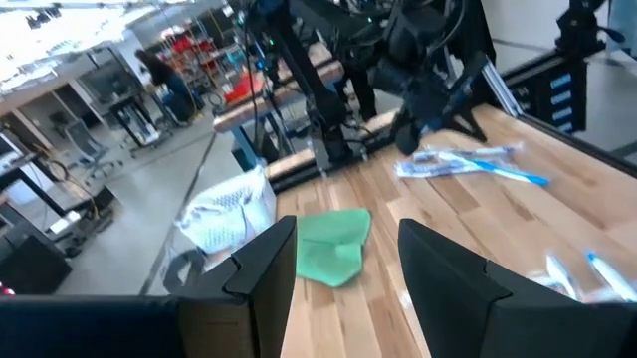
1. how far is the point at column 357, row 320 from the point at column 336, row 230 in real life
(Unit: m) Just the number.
0.19
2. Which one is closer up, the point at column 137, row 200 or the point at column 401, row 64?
point at column 401, row 64
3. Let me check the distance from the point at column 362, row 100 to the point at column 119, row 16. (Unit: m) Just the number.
4.24
